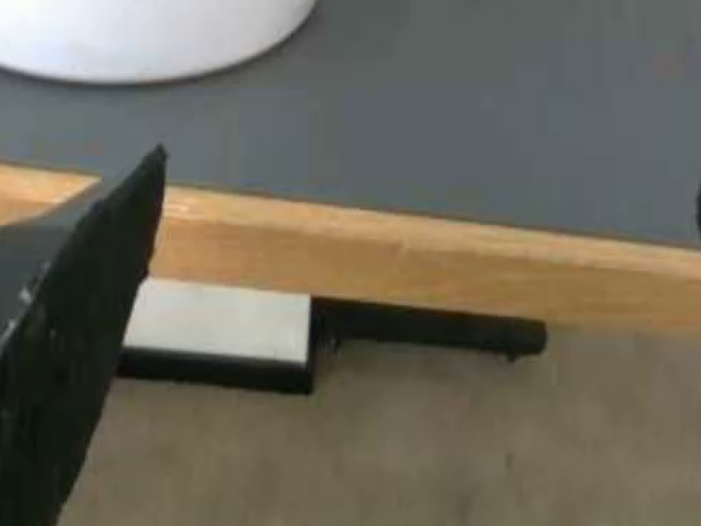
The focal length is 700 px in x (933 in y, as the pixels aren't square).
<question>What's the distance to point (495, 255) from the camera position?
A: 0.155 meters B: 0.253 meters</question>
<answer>B</answer>
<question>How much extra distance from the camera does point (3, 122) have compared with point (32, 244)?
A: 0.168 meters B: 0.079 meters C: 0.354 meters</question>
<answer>A</answer>
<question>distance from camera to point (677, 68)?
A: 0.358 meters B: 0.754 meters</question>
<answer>A</answer>
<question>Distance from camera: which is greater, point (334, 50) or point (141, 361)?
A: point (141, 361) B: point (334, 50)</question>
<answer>A</answer>
